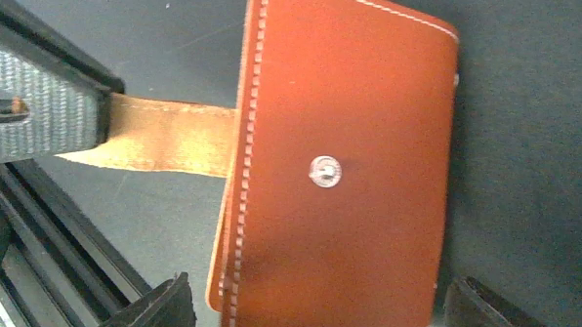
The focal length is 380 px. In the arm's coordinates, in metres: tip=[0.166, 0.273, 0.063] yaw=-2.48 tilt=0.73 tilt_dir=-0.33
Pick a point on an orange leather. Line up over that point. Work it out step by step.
Orange leather: at (328, 270)
Where the gripper would land: (338, 290)
Offset right in the picture ~ -0.002 m
Offset up in the picture ~ 0.005 m
Picture right, in the arm's axes = (cos(yaw), sin(yaw)) = (cos(-2.48), sin(-2.48)) = (-0.789, -0.614)
Picture up, in the arm's axes = (-sin(yaw), cos(yaw)) = (0.614, -0.789)
Move = offset right * picture right + offset up * picture up = -0.002 * (-0.789, -0.614) + 0.005 * (0.614, -0.789) = (0.005, -0.003) m
Target = tip + move = (0.166, 0.273) + (0.005, -0.003) = (0.171, 0.270) m
Distance to move = sqrt(0.005**2 + (-0.003)**2) = 0.006 m
Lined up before the move (within 0.02 m)? 0.006 < 0.02, so yes
